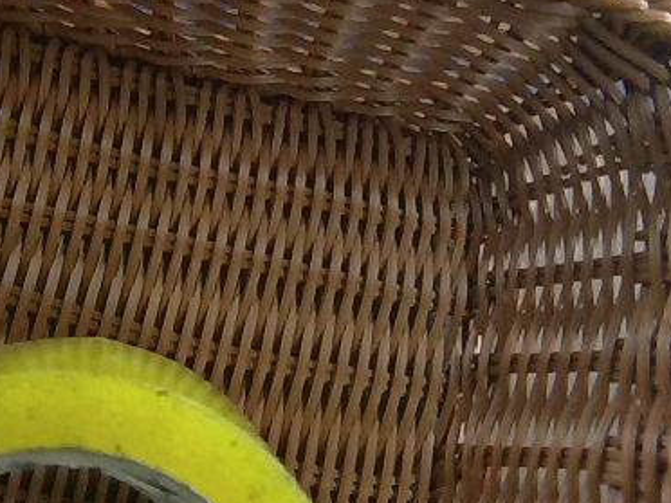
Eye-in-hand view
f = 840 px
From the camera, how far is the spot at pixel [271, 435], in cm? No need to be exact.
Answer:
I'd say 22 centimetres.
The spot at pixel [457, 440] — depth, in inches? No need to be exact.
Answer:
The camera is 9 inches from the spot at pixel [457, 440].
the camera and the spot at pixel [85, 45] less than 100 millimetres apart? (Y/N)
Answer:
N
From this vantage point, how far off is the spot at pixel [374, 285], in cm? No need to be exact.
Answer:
Maybe 23 centimetres.
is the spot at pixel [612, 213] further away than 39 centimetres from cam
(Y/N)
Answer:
N
